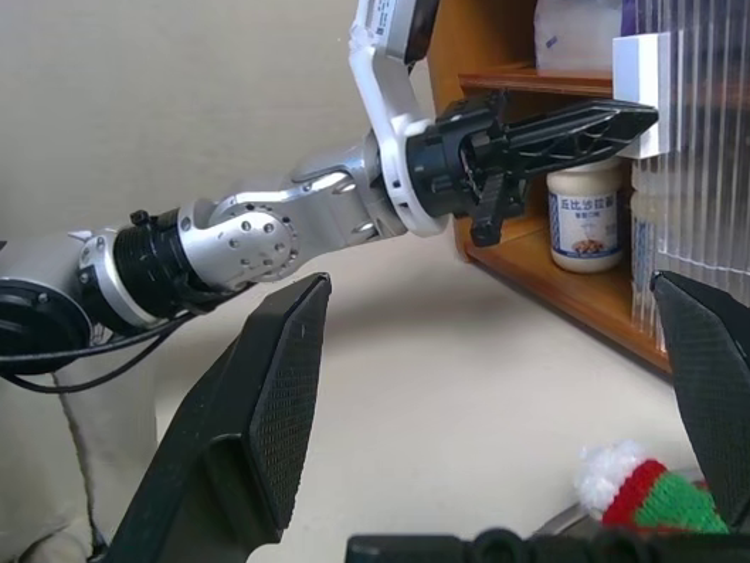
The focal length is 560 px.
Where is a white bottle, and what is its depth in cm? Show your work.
Pixel: (581, 192)
Opposite edges: (550, 217), (617, 214)
Span in the image = sqrt((617 - 550)**2 + (217 - 214)**2) = 67 px
Physical span ~ 4.5 cm
Distance from the camera = focal length * physical span / span in the image = 560 * 4.5 / 67 = 37.6 cm
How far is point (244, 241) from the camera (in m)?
0.303
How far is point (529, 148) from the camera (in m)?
0.259
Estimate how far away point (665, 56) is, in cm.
25.6
